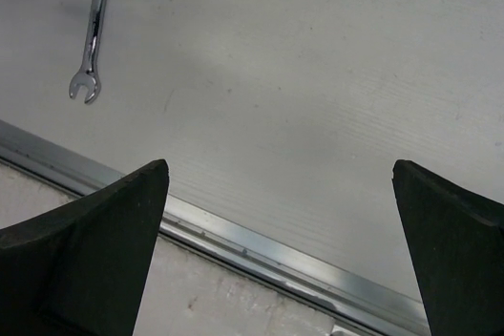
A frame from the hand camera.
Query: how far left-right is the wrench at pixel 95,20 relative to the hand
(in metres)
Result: Looks like 0.198 metres left.
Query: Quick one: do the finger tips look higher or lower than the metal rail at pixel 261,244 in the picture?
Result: The finger tips are higher in the picture.
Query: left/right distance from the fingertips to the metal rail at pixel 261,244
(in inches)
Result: Best guess: 0.7 inches left.
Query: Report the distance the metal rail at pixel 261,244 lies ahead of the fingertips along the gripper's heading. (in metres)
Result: Still 0.055 metres.
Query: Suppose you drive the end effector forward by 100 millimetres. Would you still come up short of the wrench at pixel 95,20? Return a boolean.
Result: True
